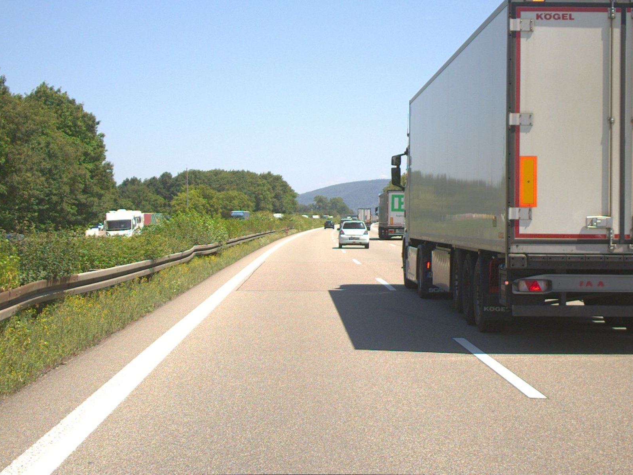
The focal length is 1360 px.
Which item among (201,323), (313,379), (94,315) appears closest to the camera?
(313,379)

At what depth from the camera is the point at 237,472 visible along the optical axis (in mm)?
8145

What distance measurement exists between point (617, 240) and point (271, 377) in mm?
3893

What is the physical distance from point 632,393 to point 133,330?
8.39m

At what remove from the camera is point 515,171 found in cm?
1546

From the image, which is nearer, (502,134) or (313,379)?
(313,379)

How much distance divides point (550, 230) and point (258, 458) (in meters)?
6.30

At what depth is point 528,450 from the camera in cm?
906

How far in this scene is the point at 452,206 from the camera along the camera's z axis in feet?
73.8

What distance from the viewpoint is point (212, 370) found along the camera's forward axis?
45.0ft

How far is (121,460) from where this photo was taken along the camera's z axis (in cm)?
862

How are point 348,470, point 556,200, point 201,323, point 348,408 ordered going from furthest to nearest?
1. point 201,323
2. point 556,200
3. point 348,408
4. point 348,470

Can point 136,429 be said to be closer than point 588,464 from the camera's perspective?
No

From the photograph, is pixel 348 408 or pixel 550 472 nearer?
pixel 550 472

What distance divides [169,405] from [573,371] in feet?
15.5

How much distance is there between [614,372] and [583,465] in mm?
5354

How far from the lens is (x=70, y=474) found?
812cm

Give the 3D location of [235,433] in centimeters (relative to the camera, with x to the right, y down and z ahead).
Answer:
(-58, 139, 969)

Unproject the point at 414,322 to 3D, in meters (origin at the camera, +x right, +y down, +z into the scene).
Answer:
(1.46, 1.26, 20.30)

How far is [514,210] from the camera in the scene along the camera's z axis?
50.4 ft

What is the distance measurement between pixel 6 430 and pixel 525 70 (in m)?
7.26

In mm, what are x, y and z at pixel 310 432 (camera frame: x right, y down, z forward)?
(-43, 1391, 9764)

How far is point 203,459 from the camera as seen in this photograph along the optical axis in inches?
341
